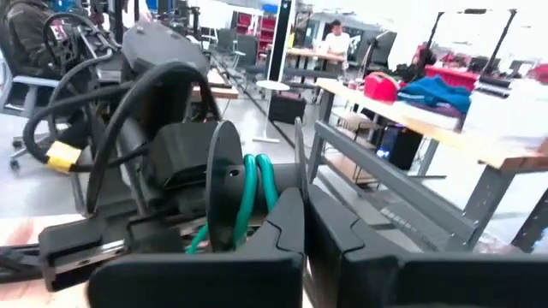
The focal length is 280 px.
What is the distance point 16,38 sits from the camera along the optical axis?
71.93 inches

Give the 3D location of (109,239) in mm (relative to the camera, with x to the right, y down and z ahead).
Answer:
(-110, 60, 186)

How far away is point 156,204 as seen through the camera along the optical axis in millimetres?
202

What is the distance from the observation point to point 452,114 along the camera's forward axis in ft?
3.675

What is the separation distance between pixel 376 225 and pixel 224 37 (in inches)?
189.91

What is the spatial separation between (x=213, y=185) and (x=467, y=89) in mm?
1472

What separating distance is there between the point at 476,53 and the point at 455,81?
8.528 ft

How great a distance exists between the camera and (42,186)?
1.955m

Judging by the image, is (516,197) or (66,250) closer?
(66,250)

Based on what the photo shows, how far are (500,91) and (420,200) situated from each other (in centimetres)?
54.9

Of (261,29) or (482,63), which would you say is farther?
(261,29)

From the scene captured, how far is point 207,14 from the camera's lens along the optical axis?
5461mm

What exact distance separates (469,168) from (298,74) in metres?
2.931

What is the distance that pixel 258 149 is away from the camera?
3.260 metres

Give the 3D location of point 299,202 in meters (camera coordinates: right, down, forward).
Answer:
(0.008, 0.016, 0.086)

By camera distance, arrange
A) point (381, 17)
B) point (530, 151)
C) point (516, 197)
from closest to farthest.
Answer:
point (530, 151), point (516, 197), point (381, 17)

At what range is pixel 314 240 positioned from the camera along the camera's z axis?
0.271ft

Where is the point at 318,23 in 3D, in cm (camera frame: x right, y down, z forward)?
(88.4, -248.6, 537.5)

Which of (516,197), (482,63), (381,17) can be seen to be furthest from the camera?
(381,17)

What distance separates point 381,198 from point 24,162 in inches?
105.46

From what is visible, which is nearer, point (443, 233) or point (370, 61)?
point (443, 233)

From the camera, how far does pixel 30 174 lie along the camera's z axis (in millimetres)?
2061

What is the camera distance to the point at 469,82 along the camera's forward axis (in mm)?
1385
